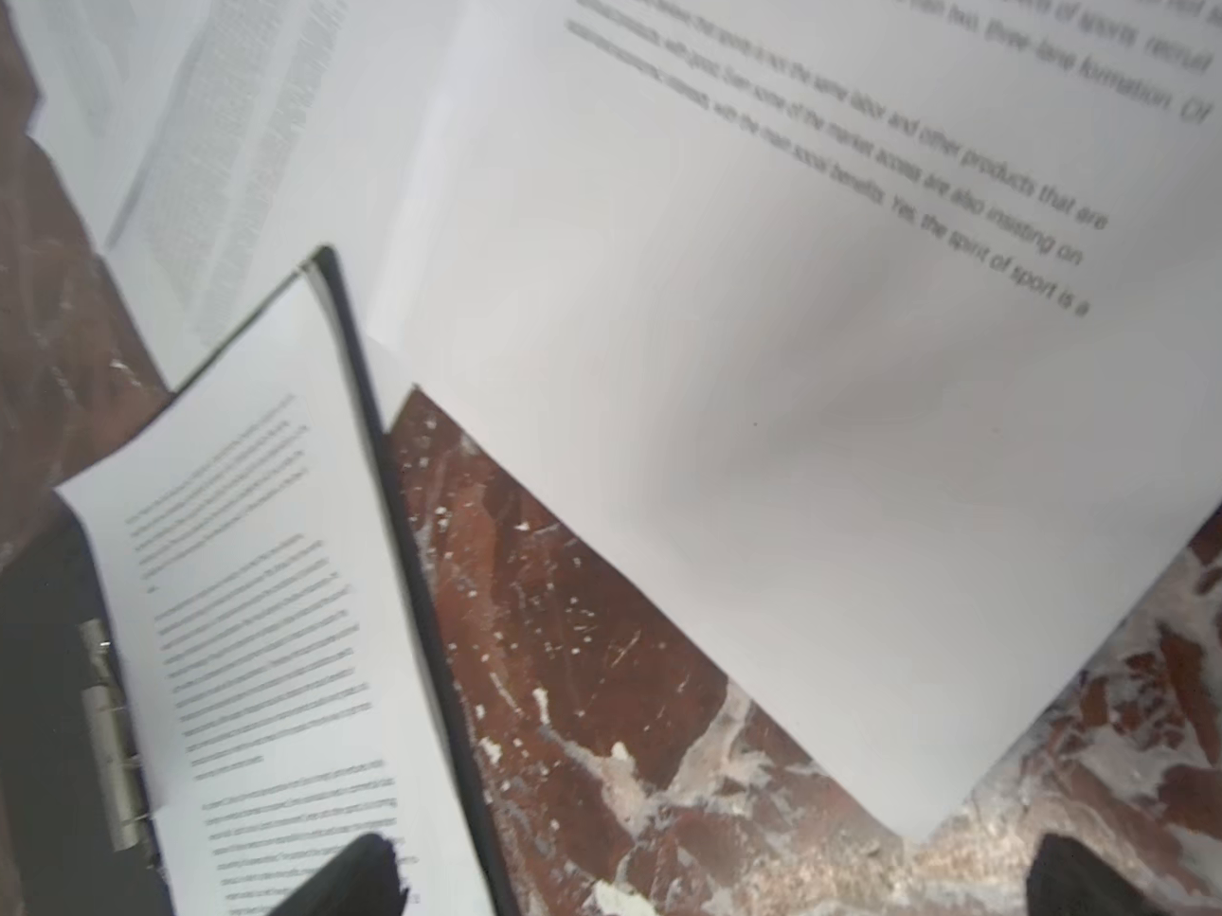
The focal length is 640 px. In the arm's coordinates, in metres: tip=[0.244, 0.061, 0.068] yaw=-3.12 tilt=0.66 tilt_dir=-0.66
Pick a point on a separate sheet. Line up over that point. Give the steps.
Separate sheet: pixel (804, 420)
Spot straight below the gripper: (832, 721)
Error right in the picture ≈ -0.008 m
Error up in the picture ≈ 0.063 m
Picture right, in the arm's axes = (cos(yaw), sin(yaw)) = (cos(-3.12), sin(-3.12)) = (-1.000, -0.022)
Picture up, in the arm's axes = (-sin(yaw), cos(yaw)) = (0.022, -1.000)
Move = error right · picture right + error up · picture up = -0.008 · (-1.000, -0.022) + 0.063 · (0.022, -1.000) = (0.009, -0.063) m
Target = tip + move = (0.244, 0.061) + (0.009, -0.063) = (0.253, -0.002) m
Length of the move = √(0.009² + (-0.063)²) = 0.064 m
Lined up before the move (within 0.02 m)? 0.064 ≥ 0.02, so no
